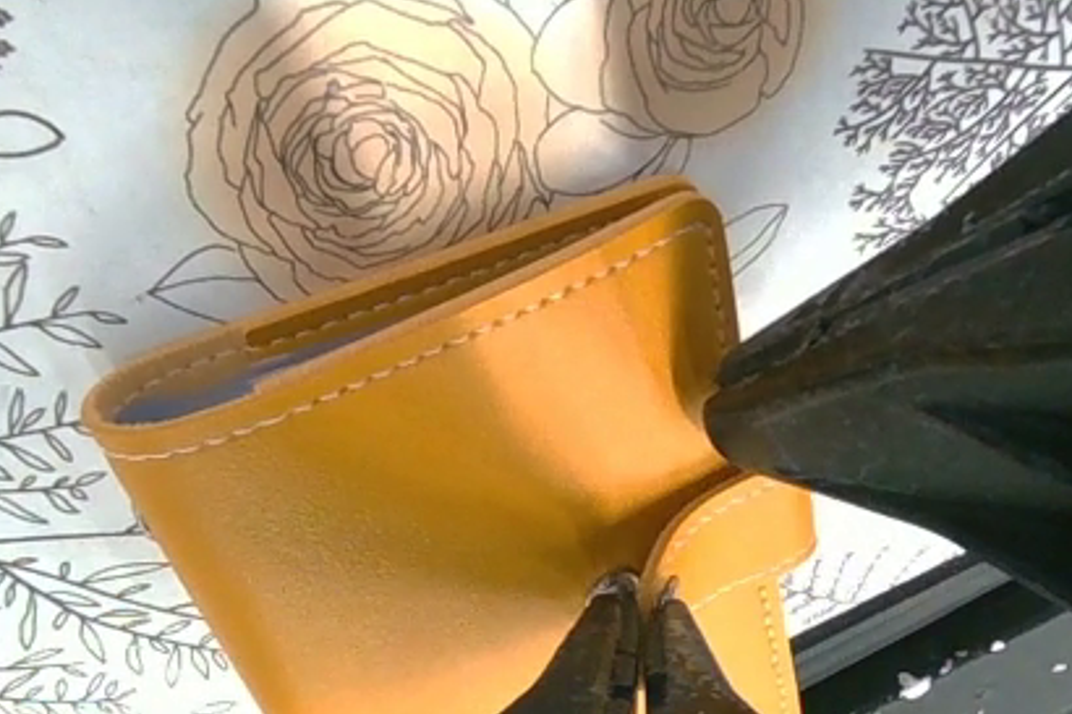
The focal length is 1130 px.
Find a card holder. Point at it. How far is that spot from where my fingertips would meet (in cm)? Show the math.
Where the fingertips would meet: pixel (637, 622), depth ~ 14.9 cm
Card holder: pixel (414, 448), depth ~ 12.8 cm
Forward = object depth - fingertip depth = 12.8 - 14.9 = -2.1 cm
Right of the fingertips ~ -2.5 cm
Down from the fingertips ~ -2.2 cm
Total distance = sqrt(forward**2 + right**2 + down**2) = sqrt((-2.1)**2 + (-2.5)**2 + (-2.2)**2) = 3.9 cm
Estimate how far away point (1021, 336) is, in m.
0.093
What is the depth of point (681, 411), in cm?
14.3
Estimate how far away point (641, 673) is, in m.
0.120
